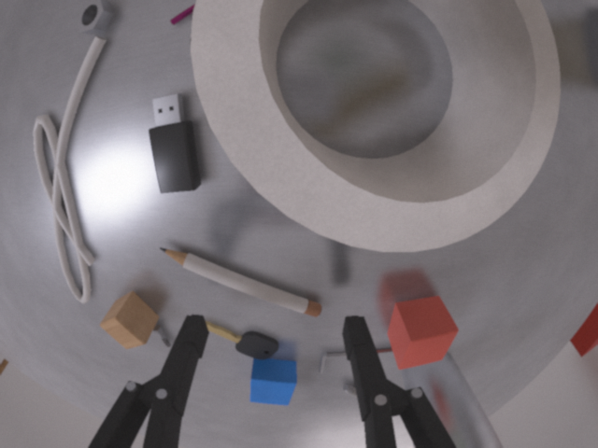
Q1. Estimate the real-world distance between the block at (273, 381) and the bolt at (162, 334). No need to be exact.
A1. 9 cm

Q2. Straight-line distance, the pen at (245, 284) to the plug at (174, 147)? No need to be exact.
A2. 7 cm

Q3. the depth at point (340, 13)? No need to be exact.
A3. 7 cm

